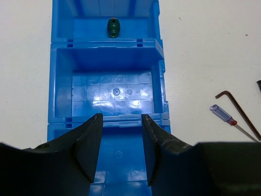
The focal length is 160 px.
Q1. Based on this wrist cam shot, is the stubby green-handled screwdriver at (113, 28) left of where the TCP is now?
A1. Yes

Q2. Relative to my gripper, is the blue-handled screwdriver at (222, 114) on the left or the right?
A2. Right

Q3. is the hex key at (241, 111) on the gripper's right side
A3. Yes

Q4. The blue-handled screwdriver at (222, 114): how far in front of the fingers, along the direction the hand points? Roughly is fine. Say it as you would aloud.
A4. Fifteen centimetres

